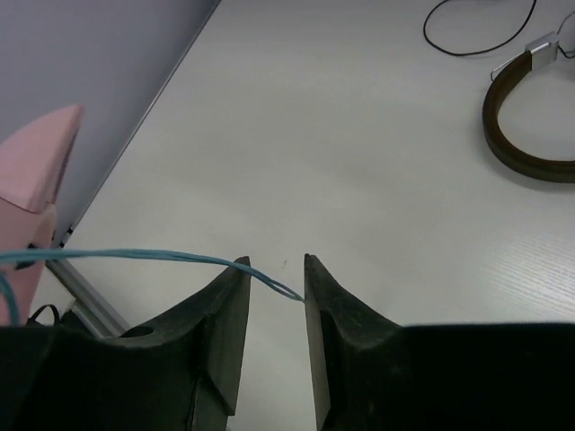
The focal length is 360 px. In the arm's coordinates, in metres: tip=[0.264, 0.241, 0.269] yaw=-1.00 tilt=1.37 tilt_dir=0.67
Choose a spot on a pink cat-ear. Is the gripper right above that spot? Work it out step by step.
Pink cat-ear: pixel (34, 154)
Going straight down, the gripper lands at: (395, 341)
Gap right in the picture ~ -0.061 m
Gap up in the picture ~ 0.027 m
Picture right, in the arm's axes = (cos(yaw), sin(yaw)) = (cos(-1.00), sin(-1.00)) = (0.540, -0.841)
Picture up, in the arm's axes = (-sin(yaw), cos(yaw)) = (0.841, 0.540)
Move = gap right * picture right + gap up * picture up = -0.061 * (0.540, -0.841) + 0.027 * (0.841, 0.540) = (-0.010, 0.066) m
Goal = tip + move = (0.264, 0.241) + (-0.010, 0.066) = (0.254, 0.307) m
Distance to move = sqrt((-0.010)**2 + 0.066**2) = 0.067 m
Lined up (within 0.02 m)? 0.067 >= 0.02, so no
